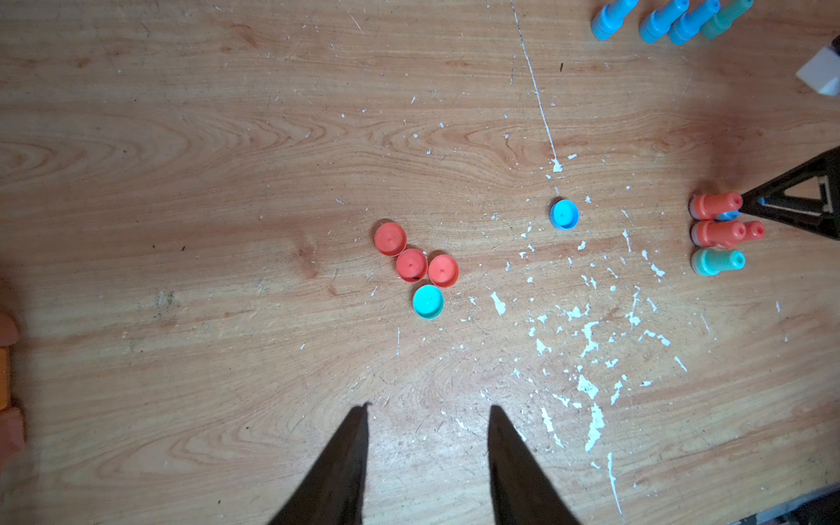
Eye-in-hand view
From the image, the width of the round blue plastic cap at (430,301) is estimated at 27 millimetres.
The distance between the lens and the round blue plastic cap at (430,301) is 246 millimetres.
